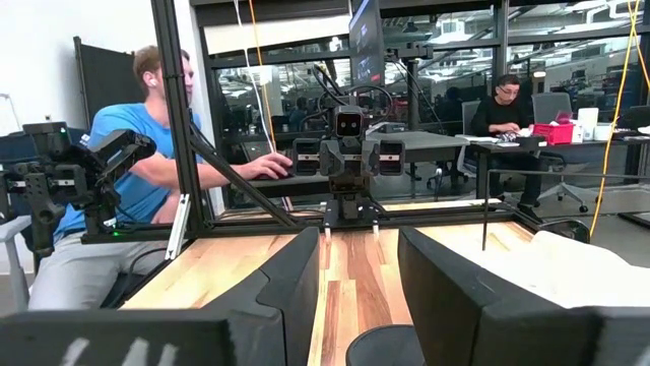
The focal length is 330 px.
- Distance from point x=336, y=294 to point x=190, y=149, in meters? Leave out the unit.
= 0.460
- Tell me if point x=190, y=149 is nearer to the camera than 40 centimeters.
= no
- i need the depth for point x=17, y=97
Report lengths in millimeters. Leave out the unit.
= 2404
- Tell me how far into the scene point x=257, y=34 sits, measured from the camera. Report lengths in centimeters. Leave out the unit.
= 361.0
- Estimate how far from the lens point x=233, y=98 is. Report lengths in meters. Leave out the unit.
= 3.848
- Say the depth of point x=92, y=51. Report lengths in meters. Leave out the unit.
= 2.888
